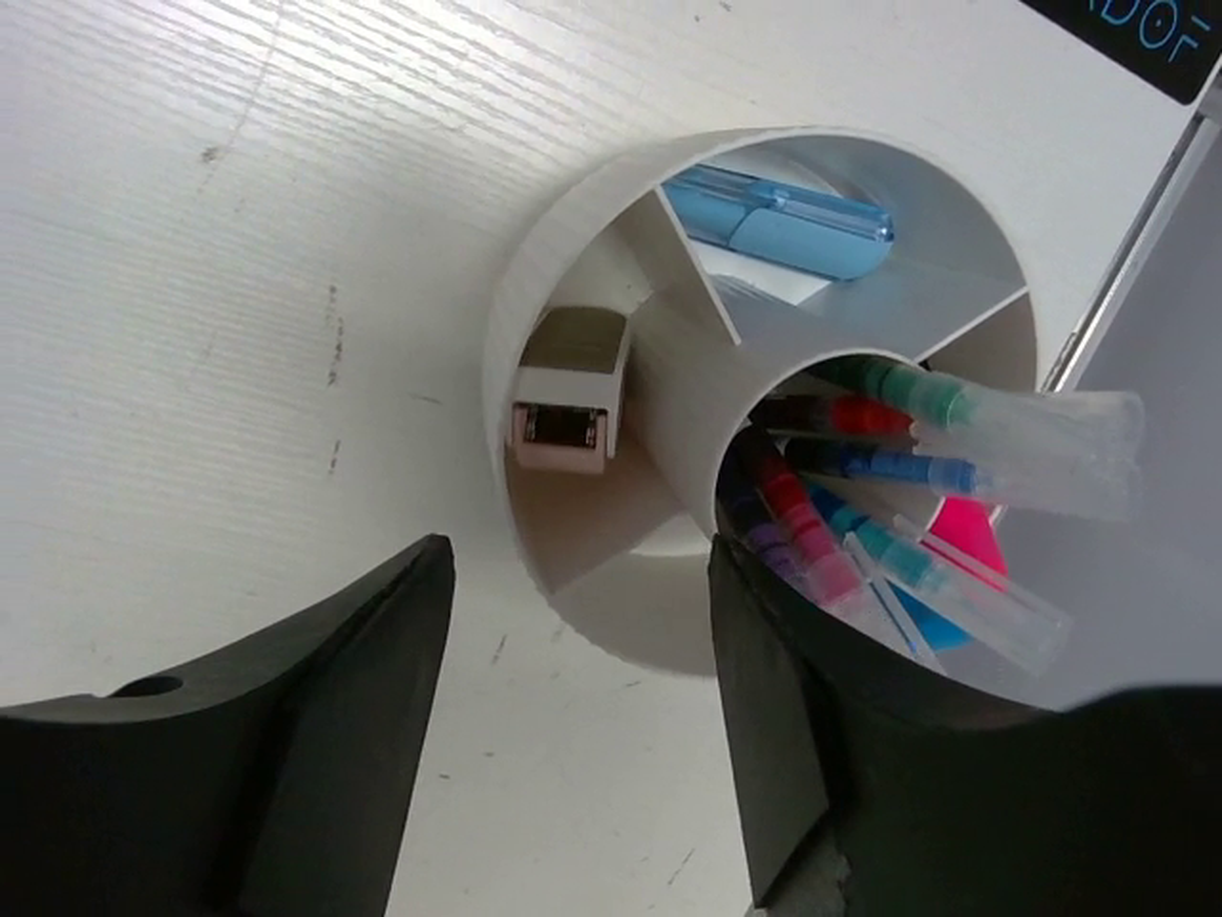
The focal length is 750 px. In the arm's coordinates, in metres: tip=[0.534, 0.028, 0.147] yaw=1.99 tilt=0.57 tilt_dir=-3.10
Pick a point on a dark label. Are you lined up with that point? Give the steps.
Dark label: at (1165, 39)
Where the gripper would land: (548, 477)
Offset right in the image ~ 0.245 m
Offset up in the image ~ 0.122 m
Image right, in the arm's axes = (cos(yaw), sin(yaw)) = (cos(1.99), sin(1.99)) = (-0.407, 0.913)
Image up, in the arm's axes = (-sin(yaw), cos(yaw)) = (-0.913, -0.407)
Move = offset right * image right + offset up * image up = 0.245 * (-0.407, 0.913) + 0.122 * (-0.913, -0.407) = (-0.211, 0.174) m
Target = tip + move = (0.534, 0.028) + (-0.211, 0.174) = (0.323, 0.202) m
Length of the move = sqrt((-0.211)**2 + 0.174**2) = 0.273 m
Lined up (within 0.02 m)? 0.273 >= 0.02, so no
